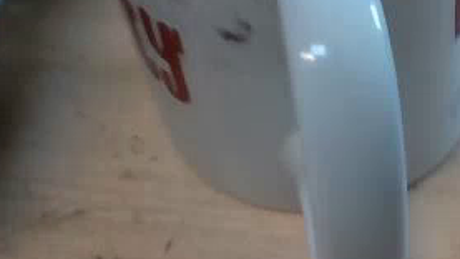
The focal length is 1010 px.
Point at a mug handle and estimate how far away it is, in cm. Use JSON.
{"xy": [351, 170], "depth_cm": 16.3}
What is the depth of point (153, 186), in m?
0.247
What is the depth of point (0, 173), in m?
0.252
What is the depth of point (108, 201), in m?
0.244
